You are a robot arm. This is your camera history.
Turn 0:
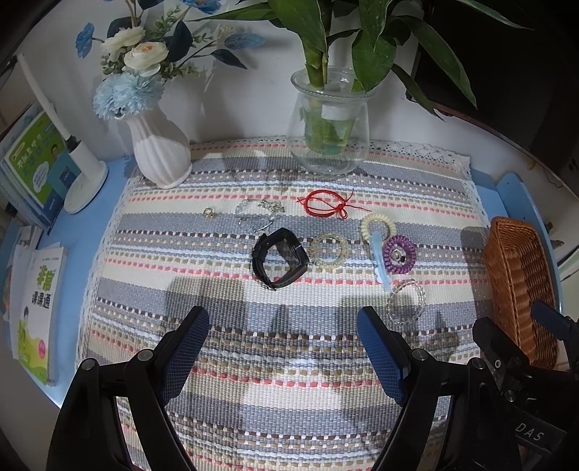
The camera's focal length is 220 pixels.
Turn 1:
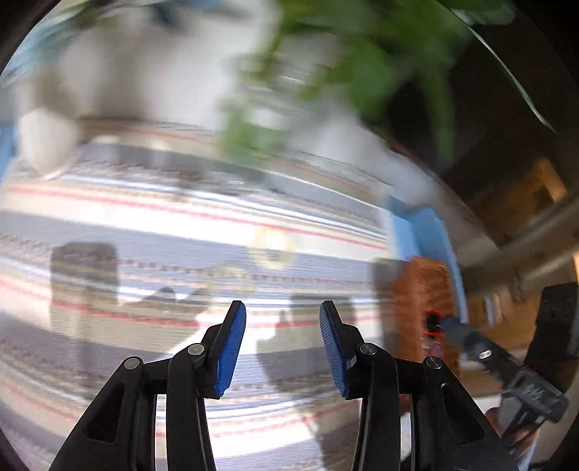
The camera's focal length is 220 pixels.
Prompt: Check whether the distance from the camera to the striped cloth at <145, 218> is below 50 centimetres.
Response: Yep.

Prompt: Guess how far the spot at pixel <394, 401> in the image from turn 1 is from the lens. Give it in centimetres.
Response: It's about 4.7 centimetres away.

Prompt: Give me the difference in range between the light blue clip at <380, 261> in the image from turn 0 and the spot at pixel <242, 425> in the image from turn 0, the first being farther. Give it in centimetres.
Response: The gap is 7.5 centimetres.

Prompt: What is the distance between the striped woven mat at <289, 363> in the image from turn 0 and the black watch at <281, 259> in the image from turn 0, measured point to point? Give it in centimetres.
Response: Just about 12.9 centimetres.

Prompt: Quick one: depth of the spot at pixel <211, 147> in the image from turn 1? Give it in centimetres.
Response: Close to 28.6 centimetres.

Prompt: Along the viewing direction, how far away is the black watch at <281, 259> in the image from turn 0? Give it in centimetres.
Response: Its depth is about 28.6 centimetres.

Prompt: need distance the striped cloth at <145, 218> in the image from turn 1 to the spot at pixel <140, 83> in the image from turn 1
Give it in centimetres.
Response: About 21.5 centimetres, straight-line.

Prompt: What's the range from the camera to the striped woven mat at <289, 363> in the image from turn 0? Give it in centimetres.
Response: The camera is 23.0 centimetres from the striped woven mat at <289, 363> in the image from turn 0.

